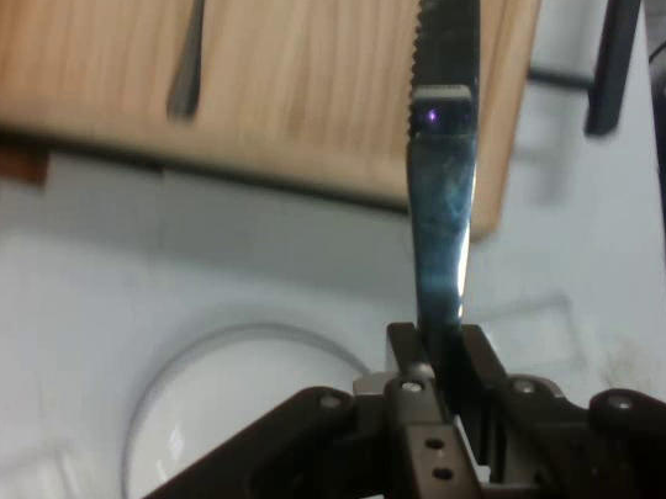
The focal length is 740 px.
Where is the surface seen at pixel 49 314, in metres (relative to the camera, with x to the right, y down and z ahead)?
(-0.191, 0.044, 0.503)

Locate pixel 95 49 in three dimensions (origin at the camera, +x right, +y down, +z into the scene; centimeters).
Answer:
(-15.6, -13.2, 48.8)

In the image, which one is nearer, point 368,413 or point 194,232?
point 368,413

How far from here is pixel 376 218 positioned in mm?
485

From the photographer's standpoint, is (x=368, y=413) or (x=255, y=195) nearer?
(x=368, y=413)

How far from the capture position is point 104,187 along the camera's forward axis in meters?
0.506

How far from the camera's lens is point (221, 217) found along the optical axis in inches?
19.55

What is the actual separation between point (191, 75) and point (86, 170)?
0.102 metres

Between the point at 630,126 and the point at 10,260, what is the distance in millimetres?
416

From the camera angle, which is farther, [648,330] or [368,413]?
[648,330]

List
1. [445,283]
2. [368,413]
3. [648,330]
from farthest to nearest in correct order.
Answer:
[648,330] > [445,283] > [368,413]

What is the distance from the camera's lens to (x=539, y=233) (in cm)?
47.6

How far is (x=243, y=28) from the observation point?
480mm

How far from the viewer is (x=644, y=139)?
0.471 metres

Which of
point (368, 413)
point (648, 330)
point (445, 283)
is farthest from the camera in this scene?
point (648, 330)

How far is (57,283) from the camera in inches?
19.84

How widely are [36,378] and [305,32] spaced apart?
29.1 centimetres

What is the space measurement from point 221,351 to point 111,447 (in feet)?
0.312

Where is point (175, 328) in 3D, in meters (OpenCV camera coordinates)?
(-0.104, 0.052, 0.493)

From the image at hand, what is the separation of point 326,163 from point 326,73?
0.089 m

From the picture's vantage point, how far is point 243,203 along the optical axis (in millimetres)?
496

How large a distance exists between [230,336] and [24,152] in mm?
183

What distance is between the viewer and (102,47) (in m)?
0.489
